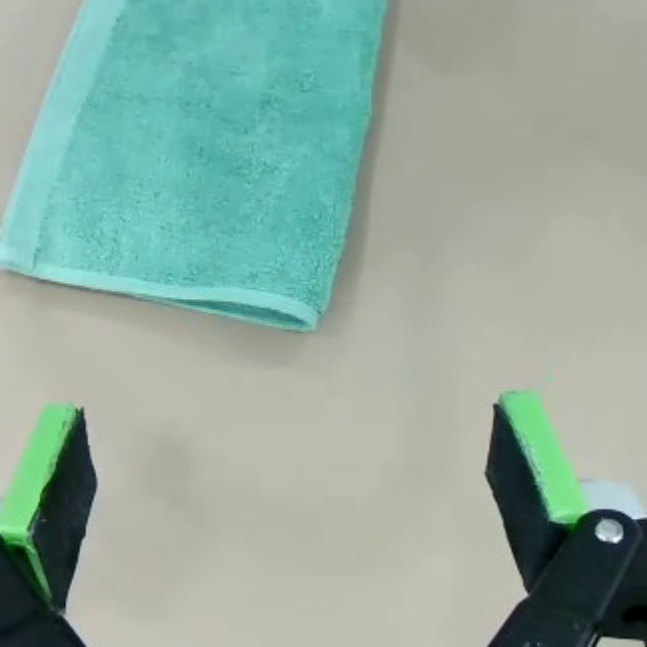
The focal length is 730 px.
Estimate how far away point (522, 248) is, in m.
0.366
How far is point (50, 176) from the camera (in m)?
0.369
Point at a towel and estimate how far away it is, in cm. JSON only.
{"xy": [214, 108], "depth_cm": 39.0}
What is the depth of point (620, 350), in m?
0.345
